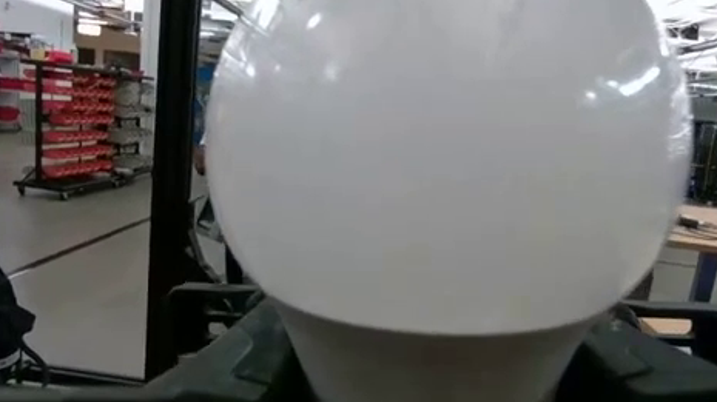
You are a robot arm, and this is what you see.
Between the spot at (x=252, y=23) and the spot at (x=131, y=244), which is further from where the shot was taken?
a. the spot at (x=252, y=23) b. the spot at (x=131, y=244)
b

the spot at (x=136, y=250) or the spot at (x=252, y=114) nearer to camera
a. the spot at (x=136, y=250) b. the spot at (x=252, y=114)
b

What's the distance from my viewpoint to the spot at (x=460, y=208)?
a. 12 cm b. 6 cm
b

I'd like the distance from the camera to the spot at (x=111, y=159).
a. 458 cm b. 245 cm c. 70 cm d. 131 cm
a

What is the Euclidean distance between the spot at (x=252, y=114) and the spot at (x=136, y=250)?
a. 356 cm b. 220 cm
a

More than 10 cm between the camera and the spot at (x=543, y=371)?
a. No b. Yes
a

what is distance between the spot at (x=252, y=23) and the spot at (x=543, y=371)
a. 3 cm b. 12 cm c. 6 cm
c

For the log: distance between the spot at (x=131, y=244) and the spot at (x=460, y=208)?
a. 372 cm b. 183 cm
a

